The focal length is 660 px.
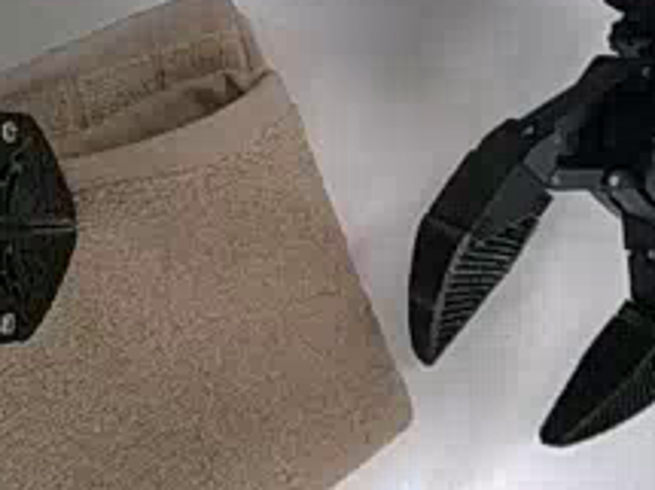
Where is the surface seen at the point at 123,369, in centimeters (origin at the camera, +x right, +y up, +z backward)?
(-7.2, -4.3, -22.9)

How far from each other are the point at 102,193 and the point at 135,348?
0.056 m

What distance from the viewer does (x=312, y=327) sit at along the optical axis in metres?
0.269

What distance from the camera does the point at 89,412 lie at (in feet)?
0.733

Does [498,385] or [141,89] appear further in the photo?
[498,385]

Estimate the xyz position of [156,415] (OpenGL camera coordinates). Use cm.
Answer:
(-6.1, -6.1, -23.6)

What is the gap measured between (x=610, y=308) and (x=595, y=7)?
18.7 cm

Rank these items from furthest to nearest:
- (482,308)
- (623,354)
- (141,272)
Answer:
(482,308) → (623,354) → (141,272)

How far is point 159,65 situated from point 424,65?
0.512ft

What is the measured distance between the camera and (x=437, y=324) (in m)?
0.253

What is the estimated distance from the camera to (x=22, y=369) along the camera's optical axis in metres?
0.211

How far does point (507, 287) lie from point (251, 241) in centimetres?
17.6

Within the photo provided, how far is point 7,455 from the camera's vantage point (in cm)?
21.0

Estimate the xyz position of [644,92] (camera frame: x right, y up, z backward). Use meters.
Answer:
(0.121, 0.059, -0.256)

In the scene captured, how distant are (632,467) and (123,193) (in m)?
0.366

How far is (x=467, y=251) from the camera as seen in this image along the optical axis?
0.242m

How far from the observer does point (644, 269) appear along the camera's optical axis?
12.09 inches

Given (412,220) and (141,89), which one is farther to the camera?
(412,220)

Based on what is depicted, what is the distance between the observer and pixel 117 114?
0.229 m

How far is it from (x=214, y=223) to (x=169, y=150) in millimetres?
32

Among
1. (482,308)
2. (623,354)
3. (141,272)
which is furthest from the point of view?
(482,308)

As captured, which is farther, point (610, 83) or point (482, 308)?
point (482, 308)

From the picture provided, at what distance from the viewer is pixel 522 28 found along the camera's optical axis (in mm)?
378
